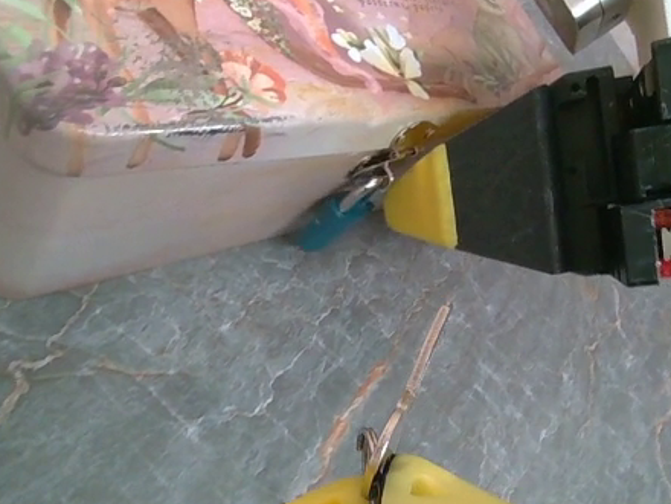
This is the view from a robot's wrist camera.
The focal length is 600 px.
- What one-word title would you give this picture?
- Gripping
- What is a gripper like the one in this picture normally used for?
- It is used for grasping, holding and moving objects.
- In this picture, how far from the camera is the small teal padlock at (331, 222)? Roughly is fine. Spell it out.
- Twenty-four centimetres.
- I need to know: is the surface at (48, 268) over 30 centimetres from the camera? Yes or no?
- No.
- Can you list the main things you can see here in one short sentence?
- There is a pink box decorated with flowers, a small teal object with metal parts, and black and yellow gripper parts over a grey veined surface.
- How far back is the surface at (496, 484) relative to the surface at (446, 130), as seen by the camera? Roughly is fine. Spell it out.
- Four centimetres.
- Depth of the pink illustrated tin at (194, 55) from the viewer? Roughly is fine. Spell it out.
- Fifteen centimetres.
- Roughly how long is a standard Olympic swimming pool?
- 50 metres
